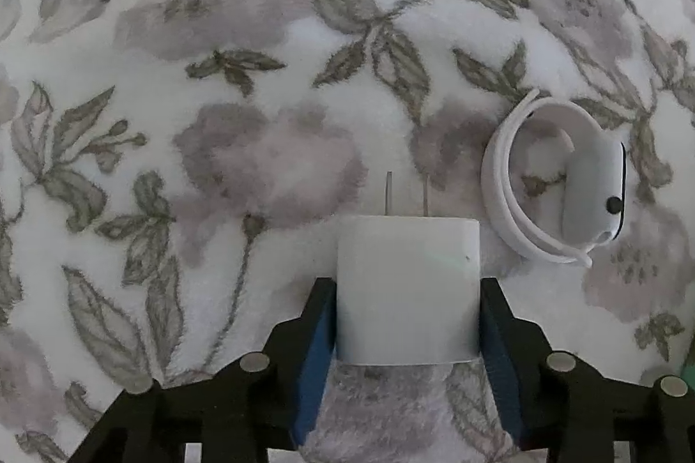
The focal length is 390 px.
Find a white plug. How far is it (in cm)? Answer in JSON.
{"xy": [405, 273], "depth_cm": 10.7}
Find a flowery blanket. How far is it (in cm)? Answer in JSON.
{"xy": [211, 1], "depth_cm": 12.3}
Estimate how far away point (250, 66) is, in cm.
13.3
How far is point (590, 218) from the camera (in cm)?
12.2
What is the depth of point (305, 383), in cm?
7.6
